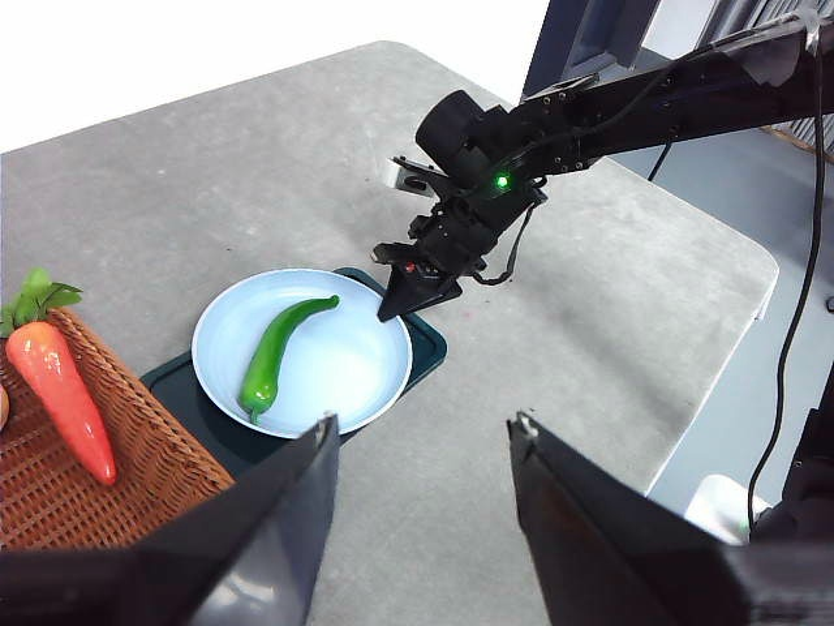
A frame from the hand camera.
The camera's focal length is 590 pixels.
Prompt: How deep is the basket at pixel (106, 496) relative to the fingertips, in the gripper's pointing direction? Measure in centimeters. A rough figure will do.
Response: 26

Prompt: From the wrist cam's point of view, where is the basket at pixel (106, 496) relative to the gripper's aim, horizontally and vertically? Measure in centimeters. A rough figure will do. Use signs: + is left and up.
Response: (24, -22)

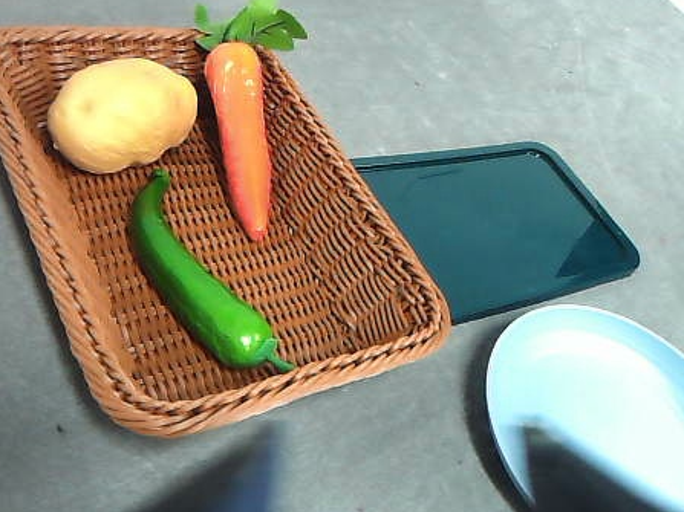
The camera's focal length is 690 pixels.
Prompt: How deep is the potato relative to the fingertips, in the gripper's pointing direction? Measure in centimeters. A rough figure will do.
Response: 32

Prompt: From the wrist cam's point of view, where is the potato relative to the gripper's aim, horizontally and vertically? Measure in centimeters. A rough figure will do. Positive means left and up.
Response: (17, 3)

